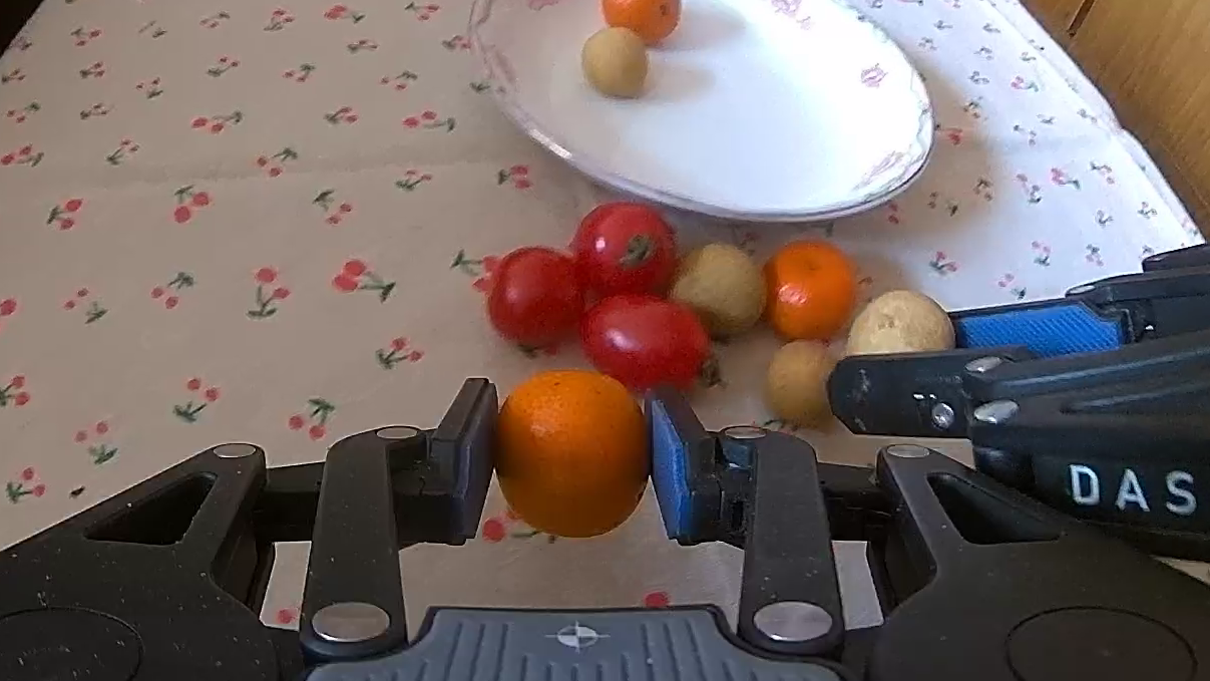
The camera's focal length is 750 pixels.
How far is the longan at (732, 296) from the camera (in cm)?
22.9
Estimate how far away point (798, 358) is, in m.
0.206
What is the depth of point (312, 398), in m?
0.194
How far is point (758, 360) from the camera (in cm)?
22.7
